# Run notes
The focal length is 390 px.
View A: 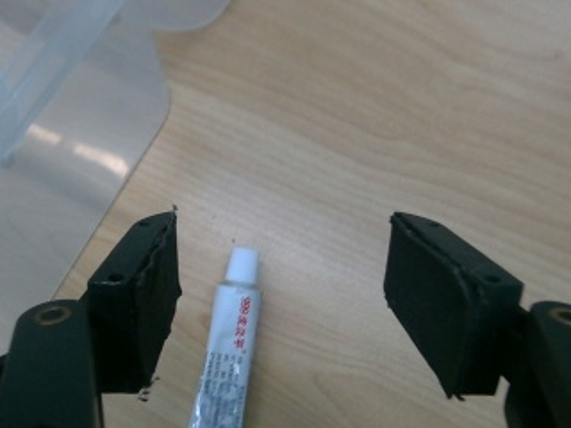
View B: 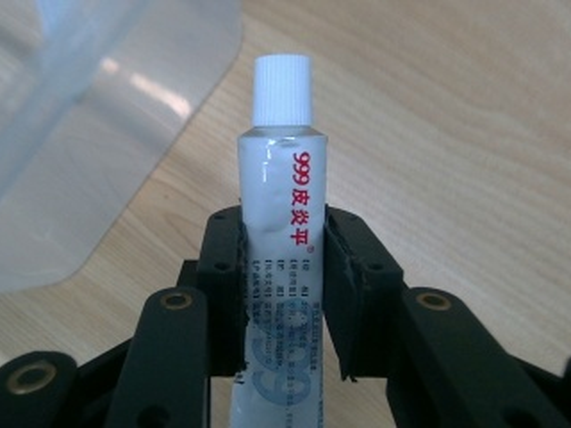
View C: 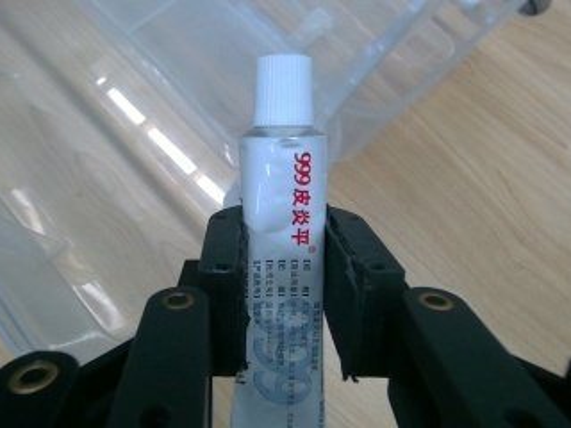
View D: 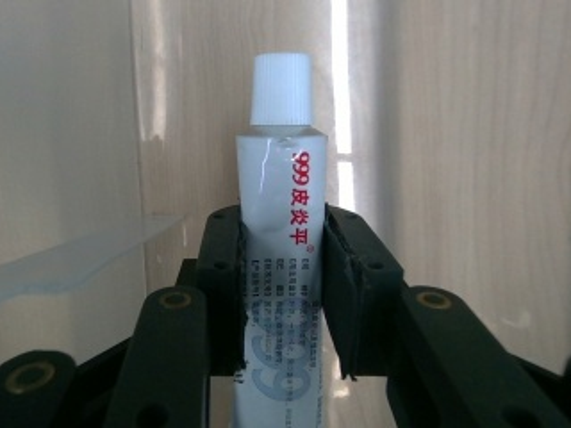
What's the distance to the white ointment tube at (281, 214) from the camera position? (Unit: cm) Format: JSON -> {"result_cm": 9.1}
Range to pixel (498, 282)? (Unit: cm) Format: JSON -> {"result_cm": 15.1}
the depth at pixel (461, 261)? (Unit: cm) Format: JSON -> {"result_cm": 14.9}
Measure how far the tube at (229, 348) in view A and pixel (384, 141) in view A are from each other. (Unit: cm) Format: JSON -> {"result_cm": 13.3}
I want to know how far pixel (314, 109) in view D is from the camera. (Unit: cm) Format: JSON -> {"result_cm": 13.7}
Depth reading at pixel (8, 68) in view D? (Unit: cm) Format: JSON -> {"result_cm": 12.6}
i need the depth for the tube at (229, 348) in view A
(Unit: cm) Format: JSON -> {"result_cm": 15.9}
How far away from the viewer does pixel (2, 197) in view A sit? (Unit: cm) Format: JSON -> {"result_cm": 18.4}
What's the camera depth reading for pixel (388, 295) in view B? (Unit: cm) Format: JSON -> {"result_cm": 7.8}
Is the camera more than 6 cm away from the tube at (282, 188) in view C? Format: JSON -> {"result": true}
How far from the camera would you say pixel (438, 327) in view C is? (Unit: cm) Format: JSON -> {"result_cm": 6.7}
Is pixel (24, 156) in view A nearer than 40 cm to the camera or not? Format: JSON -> {"result": true}
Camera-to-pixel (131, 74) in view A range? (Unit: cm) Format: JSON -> {"result_cm": 20.9}
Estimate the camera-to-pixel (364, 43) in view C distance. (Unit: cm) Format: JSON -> {"result_cm": 32.8}
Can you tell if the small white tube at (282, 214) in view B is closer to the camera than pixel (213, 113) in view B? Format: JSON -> {"result": true}
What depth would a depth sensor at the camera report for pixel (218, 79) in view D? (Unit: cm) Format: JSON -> {"result_cm": 13.3}
